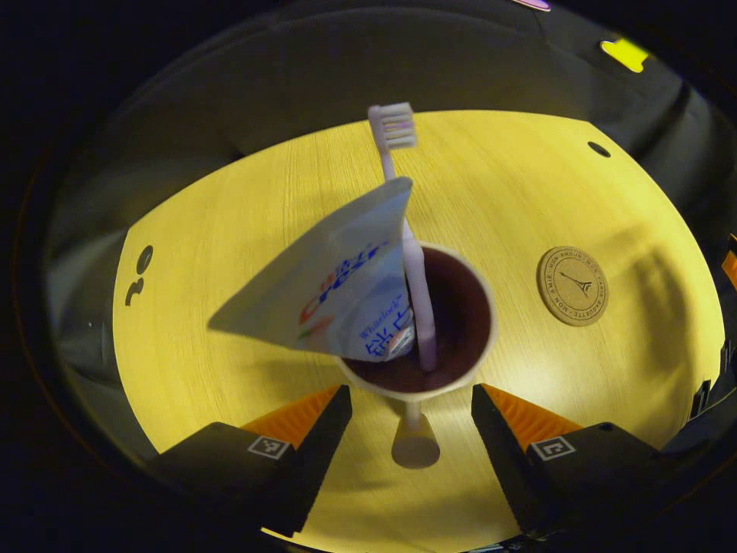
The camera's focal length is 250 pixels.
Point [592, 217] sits 8.0 inches from the camera.
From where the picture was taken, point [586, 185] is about 8.7 inches away.
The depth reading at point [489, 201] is 9.0 inches.
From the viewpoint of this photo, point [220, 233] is 10.5 inches away.
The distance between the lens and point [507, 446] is 2.7 inches.
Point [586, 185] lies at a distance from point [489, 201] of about 7.2 inches.
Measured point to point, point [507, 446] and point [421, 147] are 13.5 inches apart.
